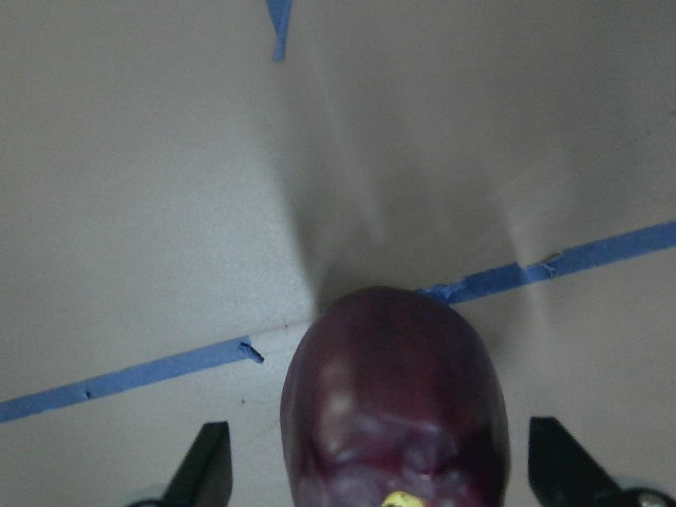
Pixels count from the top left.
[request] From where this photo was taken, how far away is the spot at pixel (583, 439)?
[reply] 20.3 centimeters
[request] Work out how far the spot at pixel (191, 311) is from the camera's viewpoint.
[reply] 20.0 centimeters
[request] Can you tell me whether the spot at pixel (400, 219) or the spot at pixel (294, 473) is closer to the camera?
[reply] the spot at pixel (294, 473)
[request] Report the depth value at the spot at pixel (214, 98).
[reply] 17.3 centimeters
